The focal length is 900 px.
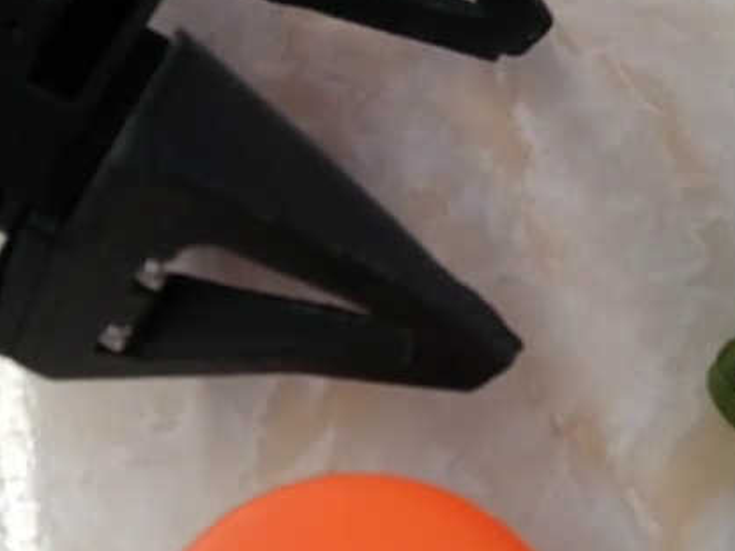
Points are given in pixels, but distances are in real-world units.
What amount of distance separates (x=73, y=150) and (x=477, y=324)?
0.222 feet

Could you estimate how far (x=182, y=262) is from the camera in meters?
0.235

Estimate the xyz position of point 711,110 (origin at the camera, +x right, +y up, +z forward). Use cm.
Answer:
(10.5, 5.0, 26.3)

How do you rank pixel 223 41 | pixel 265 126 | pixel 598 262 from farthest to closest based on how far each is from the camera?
pixel 223 41 > pixel 598 262 > pixel 265 126

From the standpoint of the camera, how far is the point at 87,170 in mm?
129

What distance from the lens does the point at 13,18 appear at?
0.111 metres

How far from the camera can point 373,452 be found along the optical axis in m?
0.216

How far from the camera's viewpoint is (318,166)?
0.122 m

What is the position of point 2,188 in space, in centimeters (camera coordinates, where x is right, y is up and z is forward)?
(-5.9, 1.4, 13.9)

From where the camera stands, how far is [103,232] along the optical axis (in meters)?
0.111

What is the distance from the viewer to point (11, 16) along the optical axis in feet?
0.363

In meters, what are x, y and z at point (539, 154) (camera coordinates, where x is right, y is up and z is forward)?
(0.049, 0.034, 0.253)

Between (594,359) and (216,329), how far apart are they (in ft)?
0.380

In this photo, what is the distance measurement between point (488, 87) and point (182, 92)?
170mm

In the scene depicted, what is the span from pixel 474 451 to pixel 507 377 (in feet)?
0.069

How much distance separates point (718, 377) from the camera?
20.8 centimetres

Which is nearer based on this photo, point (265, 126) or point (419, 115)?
point (265, 126)

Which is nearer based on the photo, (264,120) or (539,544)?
(264,120)

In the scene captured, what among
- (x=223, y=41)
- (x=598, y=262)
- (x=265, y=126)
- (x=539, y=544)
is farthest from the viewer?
(x=223, y=41)

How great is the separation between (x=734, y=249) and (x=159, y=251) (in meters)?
0.181

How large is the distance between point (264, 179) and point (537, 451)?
0.426ft

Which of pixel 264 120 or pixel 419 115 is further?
pixel 419 115

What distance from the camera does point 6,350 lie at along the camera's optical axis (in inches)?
5.43
